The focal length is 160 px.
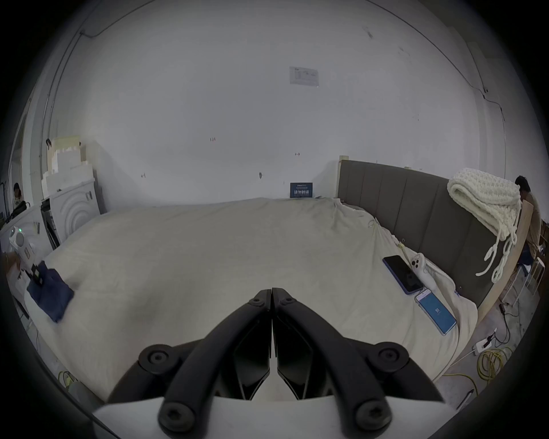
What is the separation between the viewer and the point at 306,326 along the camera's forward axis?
0.06 meters

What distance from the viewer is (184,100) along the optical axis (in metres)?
0.85

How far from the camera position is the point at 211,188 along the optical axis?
44.72 inches

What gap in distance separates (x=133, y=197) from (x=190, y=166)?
25.29 inches

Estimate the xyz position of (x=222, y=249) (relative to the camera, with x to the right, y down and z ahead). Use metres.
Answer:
(-0.180, 0.104, 0.540)

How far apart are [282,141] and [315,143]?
253 mm

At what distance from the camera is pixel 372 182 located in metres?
0.72

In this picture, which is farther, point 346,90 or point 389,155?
point 389,155

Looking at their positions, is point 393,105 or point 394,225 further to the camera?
point 393,105

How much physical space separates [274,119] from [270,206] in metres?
0.63

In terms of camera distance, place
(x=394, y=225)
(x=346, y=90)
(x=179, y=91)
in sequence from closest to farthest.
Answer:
(x=394, y=225) < (x=179, y=91) < (x=346, y=90)

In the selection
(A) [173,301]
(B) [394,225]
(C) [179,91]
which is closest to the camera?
(A) [173,301]

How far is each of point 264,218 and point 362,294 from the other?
56.2 centimetres

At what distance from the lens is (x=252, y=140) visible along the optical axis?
104.6 centimetres

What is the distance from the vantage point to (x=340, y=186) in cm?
108.7

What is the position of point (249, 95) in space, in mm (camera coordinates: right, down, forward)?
(-178, -875, 912)

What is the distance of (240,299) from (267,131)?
3.458ft

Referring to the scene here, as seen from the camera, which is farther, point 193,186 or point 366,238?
point 193,186

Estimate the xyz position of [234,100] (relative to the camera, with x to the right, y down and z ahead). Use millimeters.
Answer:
(-283, -833, 917)

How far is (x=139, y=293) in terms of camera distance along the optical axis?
31.5 centimetres

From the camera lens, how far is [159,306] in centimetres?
29.8

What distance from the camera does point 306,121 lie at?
1.03 metres

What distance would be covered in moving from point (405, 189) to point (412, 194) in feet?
0.15
